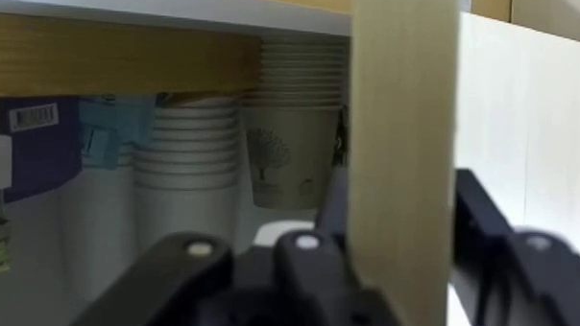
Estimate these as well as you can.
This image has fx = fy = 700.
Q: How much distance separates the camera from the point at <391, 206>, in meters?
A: 0.147 m
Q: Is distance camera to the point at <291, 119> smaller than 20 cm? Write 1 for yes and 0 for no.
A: 0
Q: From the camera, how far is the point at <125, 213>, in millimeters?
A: 562 mm
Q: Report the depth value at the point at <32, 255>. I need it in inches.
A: 23.1 in
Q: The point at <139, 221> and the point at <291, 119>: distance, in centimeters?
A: 16.5 cm
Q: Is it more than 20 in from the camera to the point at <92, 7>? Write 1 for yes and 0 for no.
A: 0
